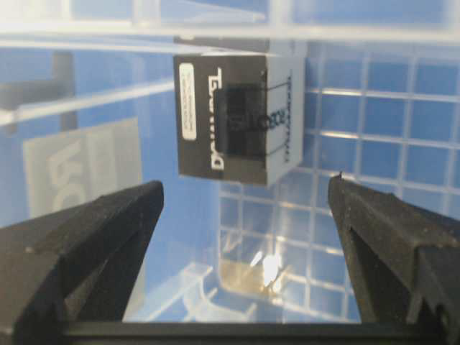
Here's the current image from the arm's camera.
Input: Does the box at pixel (240, 98) measure wider than 0.04 m across?
A. Yes B. No
Output: A
Input: i need the depth for the box at pixel (240, 98)
A. 0.206 m B. 0.098 m
Output: A
